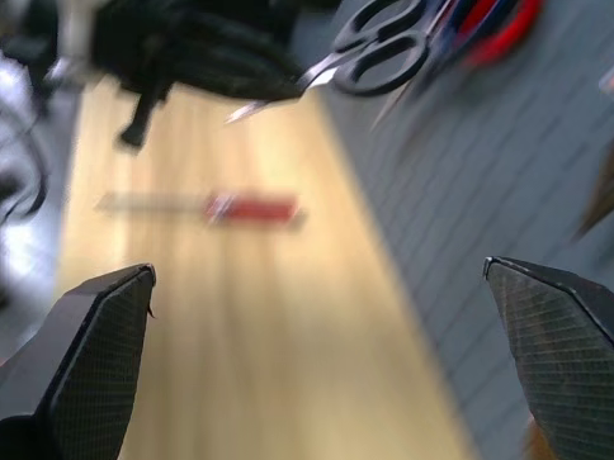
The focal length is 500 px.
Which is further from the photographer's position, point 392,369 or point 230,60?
point 392,369

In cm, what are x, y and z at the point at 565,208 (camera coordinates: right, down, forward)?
(13.4, -1.1, 26.8)

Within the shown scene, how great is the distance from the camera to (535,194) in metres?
0.287

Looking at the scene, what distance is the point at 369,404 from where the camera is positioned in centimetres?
35.6

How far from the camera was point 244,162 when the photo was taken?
1.702 feet

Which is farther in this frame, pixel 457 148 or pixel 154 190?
pixel 154 190

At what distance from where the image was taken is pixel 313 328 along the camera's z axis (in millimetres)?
391

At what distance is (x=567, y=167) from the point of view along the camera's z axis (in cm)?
26.5

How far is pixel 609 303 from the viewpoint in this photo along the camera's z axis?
0.258ft

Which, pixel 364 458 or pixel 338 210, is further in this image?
pixel 338 210

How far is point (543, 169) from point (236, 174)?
0.988 feet

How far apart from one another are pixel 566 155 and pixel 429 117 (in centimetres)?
13.7

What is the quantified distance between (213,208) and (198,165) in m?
0.066

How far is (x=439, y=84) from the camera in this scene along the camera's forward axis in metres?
0.371

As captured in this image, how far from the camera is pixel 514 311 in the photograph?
0.324ft

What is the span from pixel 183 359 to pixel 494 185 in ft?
0.789

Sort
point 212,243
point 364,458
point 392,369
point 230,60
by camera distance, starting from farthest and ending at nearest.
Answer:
point 212,243, point 392,369, point 364,458, point 230,60

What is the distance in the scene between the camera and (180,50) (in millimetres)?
255

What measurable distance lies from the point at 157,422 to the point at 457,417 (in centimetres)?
20.9

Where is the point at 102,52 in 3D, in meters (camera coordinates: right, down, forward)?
(-0.102, -0.088, 0.240)

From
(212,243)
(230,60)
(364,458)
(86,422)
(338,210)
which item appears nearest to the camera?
(86,422)

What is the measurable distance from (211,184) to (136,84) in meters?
0.230

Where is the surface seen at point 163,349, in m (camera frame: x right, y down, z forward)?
(-0.105, 0.087, 0.356)
